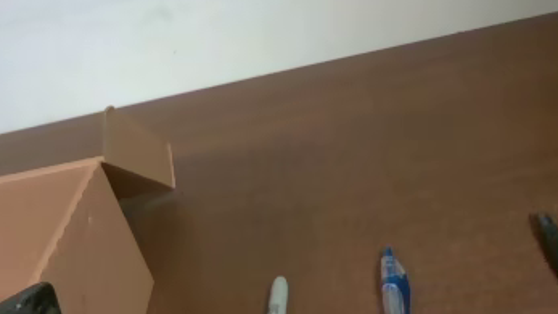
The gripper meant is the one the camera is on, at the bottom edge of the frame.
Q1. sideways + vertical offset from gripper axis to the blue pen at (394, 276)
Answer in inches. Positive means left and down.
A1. (-1.7, 5.7)

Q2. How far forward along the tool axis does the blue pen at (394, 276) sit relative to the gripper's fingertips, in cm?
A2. 17.5

